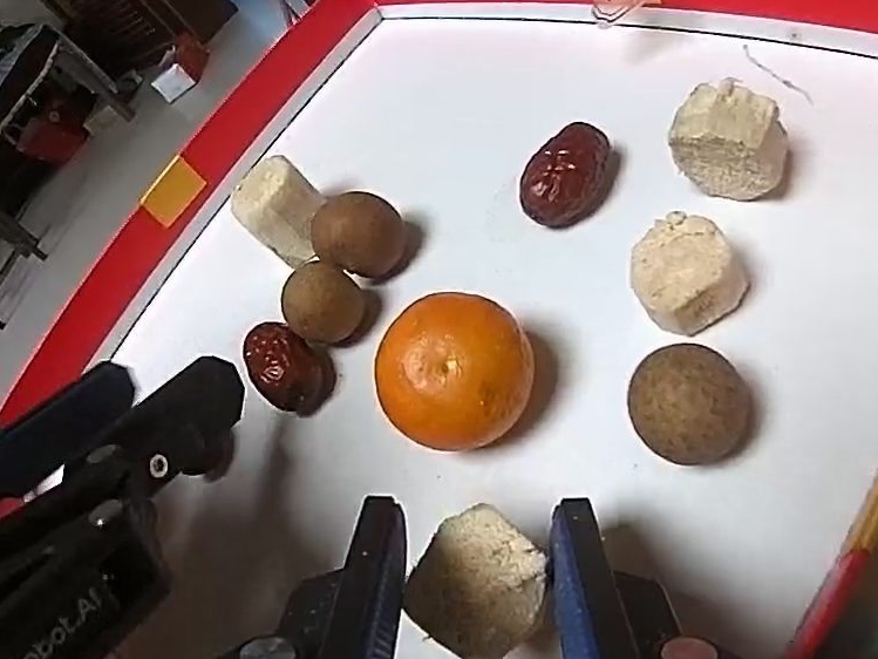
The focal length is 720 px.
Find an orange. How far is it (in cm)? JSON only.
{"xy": [455, 366], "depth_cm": 13.8}
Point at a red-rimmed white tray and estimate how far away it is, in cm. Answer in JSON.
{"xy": [422, 80], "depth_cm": 25.3}
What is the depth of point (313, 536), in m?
0.165
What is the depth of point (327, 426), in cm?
18.1
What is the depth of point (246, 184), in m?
0.216
